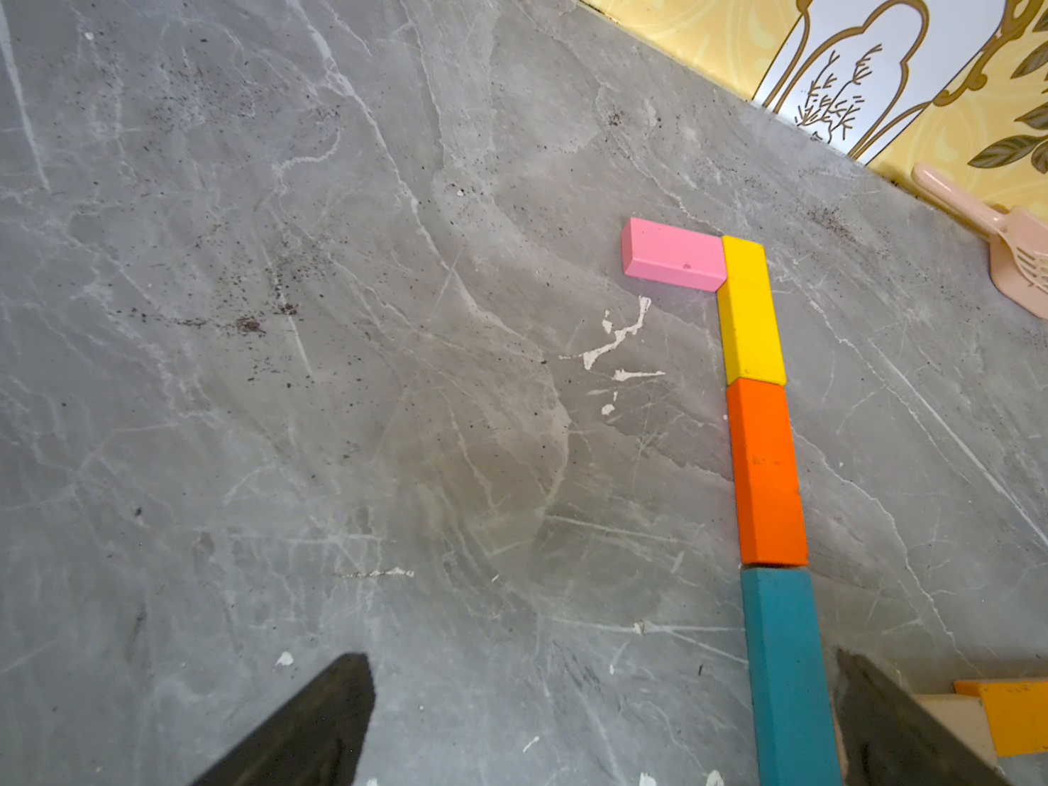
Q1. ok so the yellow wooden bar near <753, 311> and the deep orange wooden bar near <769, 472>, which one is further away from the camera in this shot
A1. That's the yellow wooden bar.

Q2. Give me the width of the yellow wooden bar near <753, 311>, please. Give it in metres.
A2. Somewhere near 0.033 m.

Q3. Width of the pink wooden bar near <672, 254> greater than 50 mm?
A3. no

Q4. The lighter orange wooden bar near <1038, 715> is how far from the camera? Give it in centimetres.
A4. It's roughly 23.5 cm from the lens.

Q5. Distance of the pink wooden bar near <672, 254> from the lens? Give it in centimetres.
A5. I'd say 27.1 cm.

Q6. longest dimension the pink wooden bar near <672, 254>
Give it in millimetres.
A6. Probably 64 mm.

